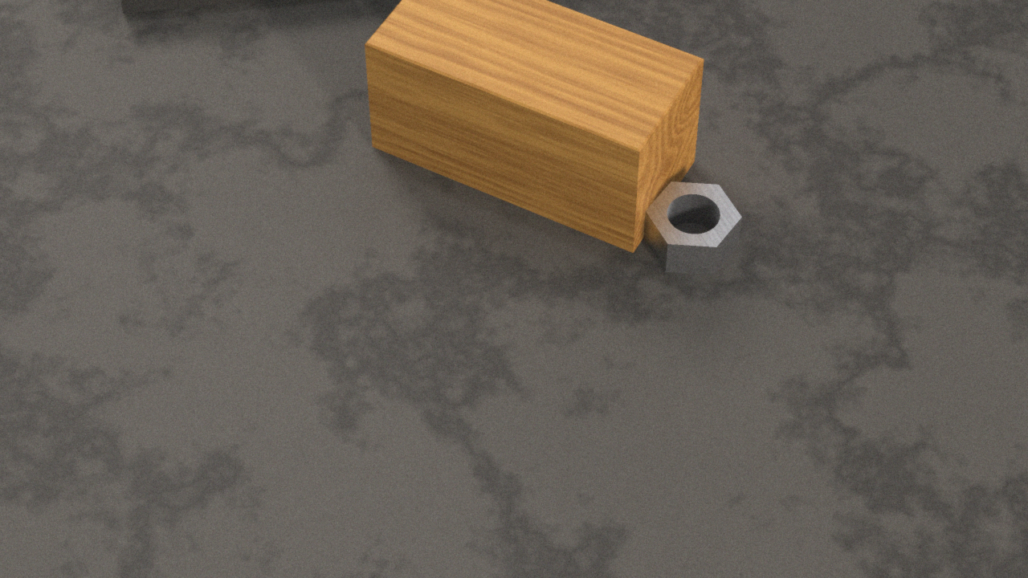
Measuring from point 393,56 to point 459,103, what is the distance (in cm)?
2.5

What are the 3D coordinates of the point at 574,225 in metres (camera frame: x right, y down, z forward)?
(0.019, -0.020, 0.682)

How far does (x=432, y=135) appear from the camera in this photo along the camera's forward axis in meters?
0.69

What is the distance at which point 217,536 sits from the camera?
612 millimetres

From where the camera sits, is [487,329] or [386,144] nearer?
[487,329]

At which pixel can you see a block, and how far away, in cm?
(536,107), 65.2 cm

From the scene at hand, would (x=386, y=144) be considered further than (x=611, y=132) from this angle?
Yes

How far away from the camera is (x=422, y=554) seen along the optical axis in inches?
23.94

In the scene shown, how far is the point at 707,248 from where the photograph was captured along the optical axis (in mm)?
662

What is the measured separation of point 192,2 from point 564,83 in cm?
15.6

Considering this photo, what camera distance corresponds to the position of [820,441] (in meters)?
0.63

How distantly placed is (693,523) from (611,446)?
35 millimetres

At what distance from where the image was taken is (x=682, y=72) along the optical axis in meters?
0.66

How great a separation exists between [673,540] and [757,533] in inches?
0.94

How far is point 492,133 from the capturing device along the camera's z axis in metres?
0.67

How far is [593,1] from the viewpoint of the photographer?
2.459ft

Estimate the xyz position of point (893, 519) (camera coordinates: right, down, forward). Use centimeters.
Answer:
(10.7, 6.5, 61.5)
